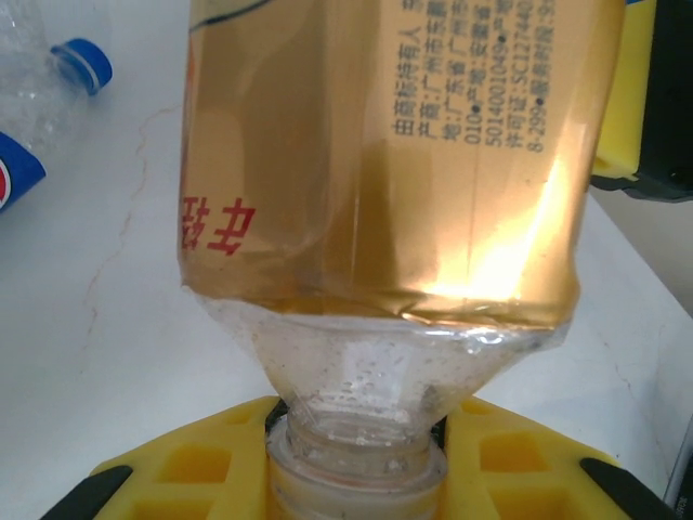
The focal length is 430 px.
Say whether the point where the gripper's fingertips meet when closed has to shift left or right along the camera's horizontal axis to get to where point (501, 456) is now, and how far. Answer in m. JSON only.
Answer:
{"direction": "right", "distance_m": 0.024}

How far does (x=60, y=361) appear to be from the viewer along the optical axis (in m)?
0.213

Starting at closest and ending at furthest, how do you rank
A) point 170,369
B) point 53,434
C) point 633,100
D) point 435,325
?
point 435,325 → point 633,100 → point 53,434 → point 170,369

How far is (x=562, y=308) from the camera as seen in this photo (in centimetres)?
6.1

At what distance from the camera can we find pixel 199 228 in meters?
0.062

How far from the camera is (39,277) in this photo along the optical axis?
8.87 inches

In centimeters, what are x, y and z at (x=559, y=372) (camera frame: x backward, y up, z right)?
(-36.8, -9.8, 18.5)

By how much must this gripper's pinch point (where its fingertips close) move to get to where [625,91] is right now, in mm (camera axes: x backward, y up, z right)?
(-44, 90, 89)

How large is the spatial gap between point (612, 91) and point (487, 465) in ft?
0.420

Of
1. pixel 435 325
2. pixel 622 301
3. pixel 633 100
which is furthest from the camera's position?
pixel 622 301

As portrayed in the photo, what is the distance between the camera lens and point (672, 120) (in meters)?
0.139

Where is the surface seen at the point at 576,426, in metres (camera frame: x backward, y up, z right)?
(-0.348, -0.138, 0.189)

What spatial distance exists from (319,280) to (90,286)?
227mm

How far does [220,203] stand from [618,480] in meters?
0.067

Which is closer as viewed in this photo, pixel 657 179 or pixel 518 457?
pixel 518 457

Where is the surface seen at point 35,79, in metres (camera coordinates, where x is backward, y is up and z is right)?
(-0.257, 0.110, -0.190)

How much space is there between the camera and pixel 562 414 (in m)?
0.347

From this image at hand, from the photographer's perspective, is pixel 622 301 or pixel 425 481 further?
pixel 622 301

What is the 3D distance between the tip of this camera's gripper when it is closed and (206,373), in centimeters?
17.1

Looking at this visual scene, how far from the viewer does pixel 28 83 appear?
10.06 inches

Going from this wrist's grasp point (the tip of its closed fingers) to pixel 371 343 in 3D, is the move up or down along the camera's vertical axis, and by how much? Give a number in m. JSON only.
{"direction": "up", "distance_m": 0.024}

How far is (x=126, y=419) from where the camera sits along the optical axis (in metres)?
0.214

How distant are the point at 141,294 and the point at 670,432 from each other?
0.474 m

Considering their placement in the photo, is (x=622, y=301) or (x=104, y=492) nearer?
(x=104, y=492)

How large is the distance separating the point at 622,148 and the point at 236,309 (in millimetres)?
139

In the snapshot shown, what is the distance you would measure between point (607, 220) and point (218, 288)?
0.589 meters

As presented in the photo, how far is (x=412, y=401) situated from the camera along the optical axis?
0.200ft
